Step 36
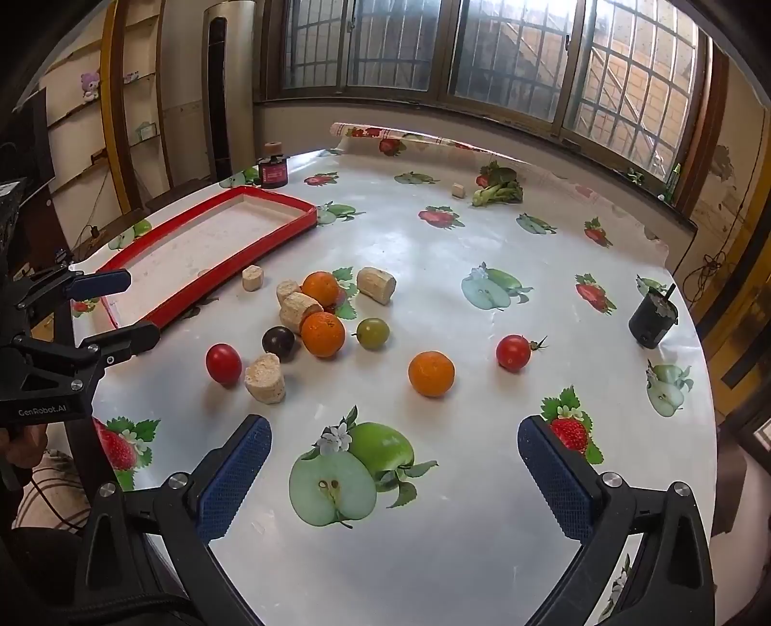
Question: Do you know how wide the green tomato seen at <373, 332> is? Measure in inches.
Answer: Around 1.1 inches across.

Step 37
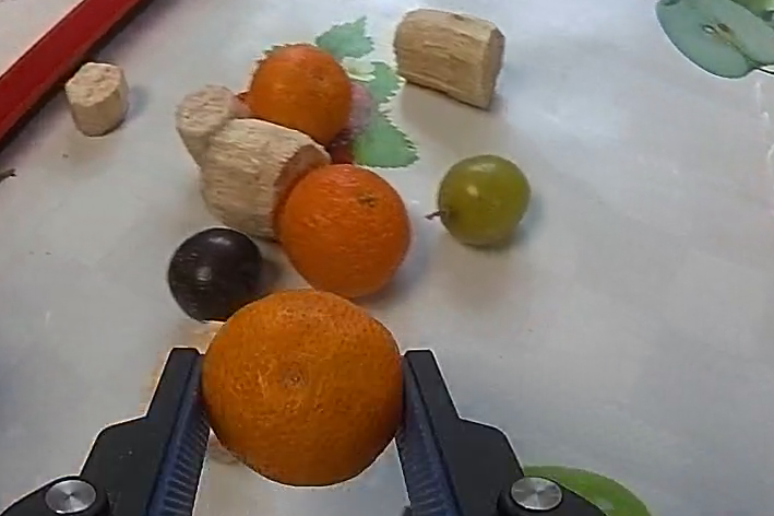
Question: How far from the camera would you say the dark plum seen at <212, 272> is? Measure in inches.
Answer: That's 7.1 inches.

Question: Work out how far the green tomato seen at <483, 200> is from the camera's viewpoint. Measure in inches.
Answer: 7.2 inches from the camera.

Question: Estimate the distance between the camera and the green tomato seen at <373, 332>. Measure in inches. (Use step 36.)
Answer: Depth: 9.6 inches.

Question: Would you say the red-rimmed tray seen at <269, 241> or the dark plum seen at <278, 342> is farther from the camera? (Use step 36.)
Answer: The red-rimmed tray is the farther one.

